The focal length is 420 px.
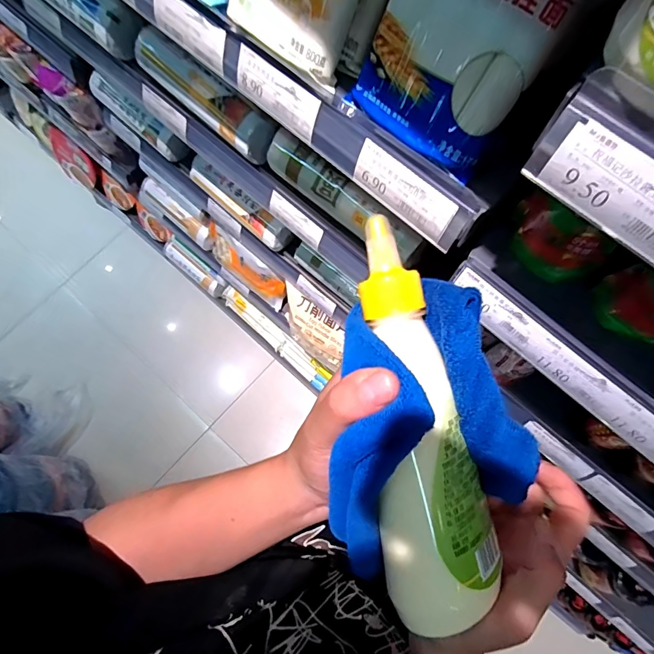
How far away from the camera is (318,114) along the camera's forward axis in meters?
0.391

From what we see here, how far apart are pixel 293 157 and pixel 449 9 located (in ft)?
0.945

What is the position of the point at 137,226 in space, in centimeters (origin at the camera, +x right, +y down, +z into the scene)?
(-67.9, -35.4, 155.6)

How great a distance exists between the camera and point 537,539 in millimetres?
212

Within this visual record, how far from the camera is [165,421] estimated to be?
1687mm

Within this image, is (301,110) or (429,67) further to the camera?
(301,110)

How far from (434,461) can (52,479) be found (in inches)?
54.30

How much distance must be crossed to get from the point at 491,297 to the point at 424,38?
0.719 ft

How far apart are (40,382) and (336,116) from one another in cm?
166.8

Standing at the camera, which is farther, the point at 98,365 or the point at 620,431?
the point at 98,365

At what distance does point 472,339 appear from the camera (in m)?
0.191

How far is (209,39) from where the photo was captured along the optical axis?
42.5cm

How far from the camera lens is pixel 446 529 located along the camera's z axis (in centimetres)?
18.8

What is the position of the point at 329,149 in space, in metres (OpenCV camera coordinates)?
(0.003, -0.161, 0.400)

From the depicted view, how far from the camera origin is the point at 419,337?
204 mm

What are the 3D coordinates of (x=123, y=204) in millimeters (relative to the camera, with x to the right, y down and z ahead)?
(-704, -417, 1507)

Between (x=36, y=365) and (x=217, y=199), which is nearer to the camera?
(x=217, y=199)

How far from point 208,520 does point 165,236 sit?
1.357 meters

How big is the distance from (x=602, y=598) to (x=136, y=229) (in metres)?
1.766

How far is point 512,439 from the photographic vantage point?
0.630 feet

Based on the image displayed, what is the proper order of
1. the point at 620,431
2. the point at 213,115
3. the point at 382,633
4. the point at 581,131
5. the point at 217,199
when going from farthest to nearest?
the point at 217,199
the point at 213,115
the point at 620,431
the point at 382,633
the point at 581,131

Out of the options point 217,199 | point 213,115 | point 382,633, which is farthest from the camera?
point 217,199

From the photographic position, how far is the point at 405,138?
35.1 cm
